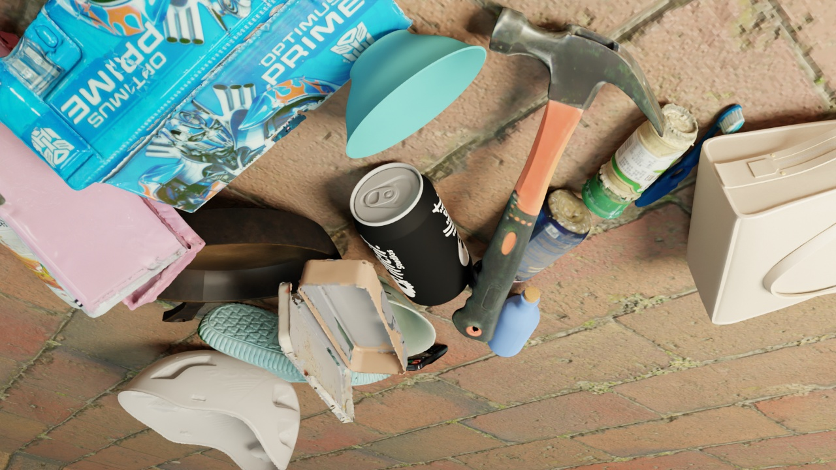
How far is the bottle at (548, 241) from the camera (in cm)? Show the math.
Edges: (562, 189), (523, 282)
Physical size: about 10.0 cm
Apparent size = sqrt((562 - 523)^2 + (282 - 189)^2) = 101 px
Focal length: about 600 px
Depth = focal length * physical size / apparent size = 600 * 10.0 / 101 = 59.4 cm
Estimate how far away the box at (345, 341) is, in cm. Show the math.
Edges: (342, 260), (342, 422)
Physical size: about 17.3 cm
Apparent size = 422 - 260 = 162 px
Depth = focal length * physical size / apparent size = 600 * 17.3 / 162 = 64.1 cm
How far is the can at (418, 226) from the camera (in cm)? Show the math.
Edges: (372, 169), (447, 302)
Physical size: about 14.8 cm
Apparent size = sqrt((447 - 372)^2 + (302 - 169)^2) = 153 px
Depth = focal length * physical size / apparent size = 600 * 14.8 / 153 = 58.0 cm
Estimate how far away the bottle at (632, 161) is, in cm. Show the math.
Edges: (689, 111), (591, 212)
Physical size: about 11.5 cm
Apparent size = sqrt((689 - 591)^2 + (212 - 111)^2) = 141 px
Depth = focal length * physical size / apparent size = 600 * 11.5 / 141 = 48.9 cm
